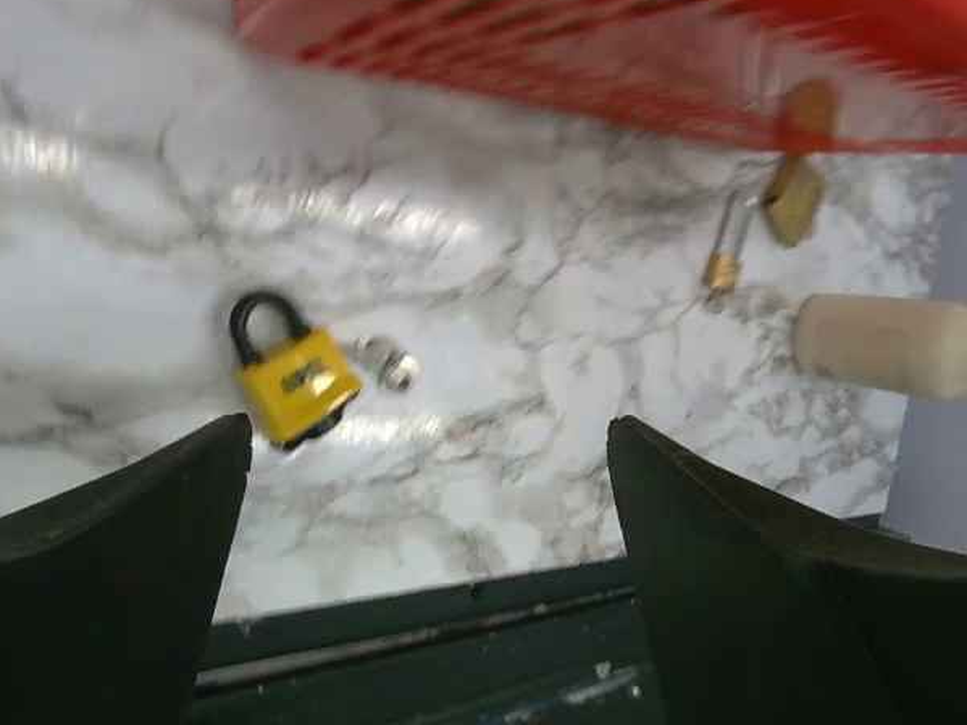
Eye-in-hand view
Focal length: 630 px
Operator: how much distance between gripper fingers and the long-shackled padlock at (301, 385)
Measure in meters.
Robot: 0.143 m.
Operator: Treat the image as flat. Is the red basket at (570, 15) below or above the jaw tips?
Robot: Above.
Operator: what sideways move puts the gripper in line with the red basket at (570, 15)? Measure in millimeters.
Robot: 37 mm to the right.
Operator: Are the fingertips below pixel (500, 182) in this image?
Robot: Yes.
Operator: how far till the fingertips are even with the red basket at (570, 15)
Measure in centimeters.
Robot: 9.0 cm.
